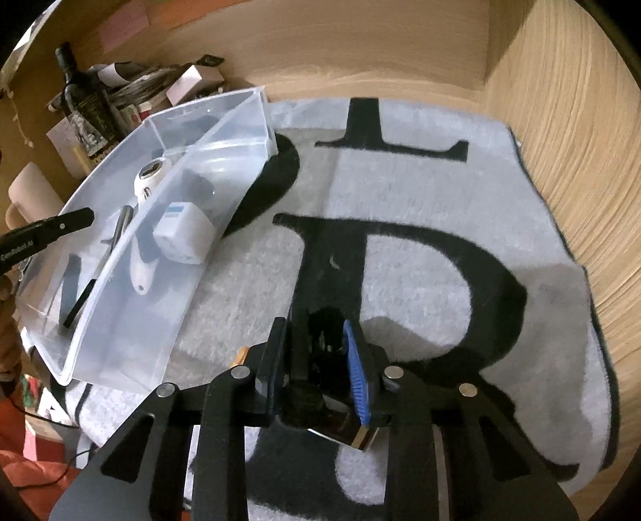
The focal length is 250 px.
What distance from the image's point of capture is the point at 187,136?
23.2cm

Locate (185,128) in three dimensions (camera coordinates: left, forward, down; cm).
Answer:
(14.7, 22.3, -15.5)

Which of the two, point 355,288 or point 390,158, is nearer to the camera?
point 355,288

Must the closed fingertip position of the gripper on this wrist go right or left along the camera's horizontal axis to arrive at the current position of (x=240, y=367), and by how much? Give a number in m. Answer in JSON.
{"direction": "left", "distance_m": 0.027}

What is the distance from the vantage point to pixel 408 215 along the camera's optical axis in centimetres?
17.2

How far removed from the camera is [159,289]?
125mm

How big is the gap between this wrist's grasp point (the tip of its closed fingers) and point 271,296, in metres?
0.038

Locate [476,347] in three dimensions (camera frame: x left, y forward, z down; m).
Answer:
(-0.092, 0.112, 0.047)

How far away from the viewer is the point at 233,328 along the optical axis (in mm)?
138

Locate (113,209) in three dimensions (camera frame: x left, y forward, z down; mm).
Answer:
(216, 195, -60)

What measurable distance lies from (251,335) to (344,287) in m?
0.061

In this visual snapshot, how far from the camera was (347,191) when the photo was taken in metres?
0.193

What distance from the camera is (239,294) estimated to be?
0.151m

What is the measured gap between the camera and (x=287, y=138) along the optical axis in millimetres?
254

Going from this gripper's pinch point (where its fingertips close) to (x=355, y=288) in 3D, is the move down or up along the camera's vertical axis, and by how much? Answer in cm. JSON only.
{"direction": "up", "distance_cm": 2.3}

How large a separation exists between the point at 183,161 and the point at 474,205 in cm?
21.7

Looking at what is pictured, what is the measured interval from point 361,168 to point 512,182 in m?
0.162

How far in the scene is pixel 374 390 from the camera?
0.070 metres

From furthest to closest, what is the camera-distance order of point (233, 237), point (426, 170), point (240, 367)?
point (426, 170)
point (233, 237)
point (240, 367)

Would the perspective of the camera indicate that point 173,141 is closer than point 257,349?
No

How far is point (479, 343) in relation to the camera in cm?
11.3

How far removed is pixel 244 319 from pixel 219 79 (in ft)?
1.292

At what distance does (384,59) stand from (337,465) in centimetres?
45.1

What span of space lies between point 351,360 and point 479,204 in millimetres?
173

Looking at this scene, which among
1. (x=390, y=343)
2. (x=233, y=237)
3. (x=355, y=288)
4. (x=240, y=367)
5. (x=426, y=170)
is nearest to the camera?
(x=240, y=367)

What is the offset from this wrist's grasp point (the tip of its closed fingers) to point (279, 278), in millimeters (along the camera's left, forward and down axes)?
(23, 26, -28)
